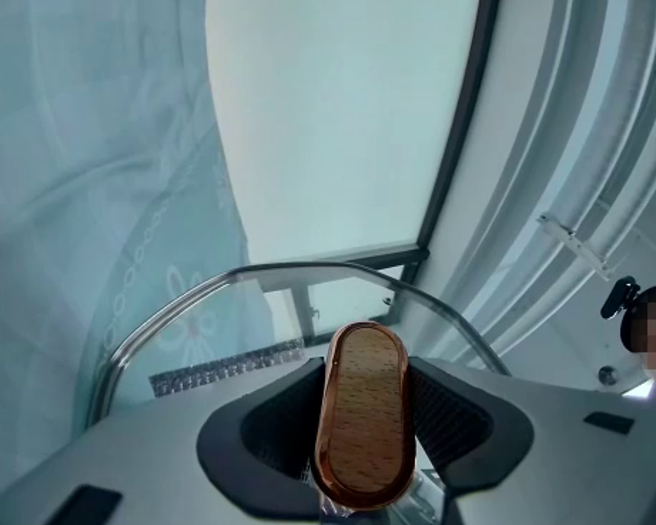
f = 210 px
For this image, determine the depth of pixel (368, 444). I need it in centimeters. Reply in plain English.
The camera is separated from pixel (368, 444) by 6.9 cm.
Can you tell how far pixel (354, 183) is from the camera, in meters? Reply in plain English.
Pixel (354, 183) lies at roughly 1.009 m from the camera.
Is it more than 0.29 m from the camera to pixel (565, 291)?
yes
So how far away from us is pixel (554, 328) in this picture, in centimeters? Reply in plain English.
The range from the camera to pixel (554, 328) is 92.9 cm.
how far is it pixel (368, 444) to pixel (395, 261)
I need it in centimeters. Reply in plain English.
Taking depth into account, pixel (368, 444) and pixel (395, 261) are 135.9 cm apart.
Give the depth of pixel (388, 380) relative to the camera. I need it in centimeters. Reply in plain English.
Pixel (388, 380) has a depth from the camera of 8.9 cm.
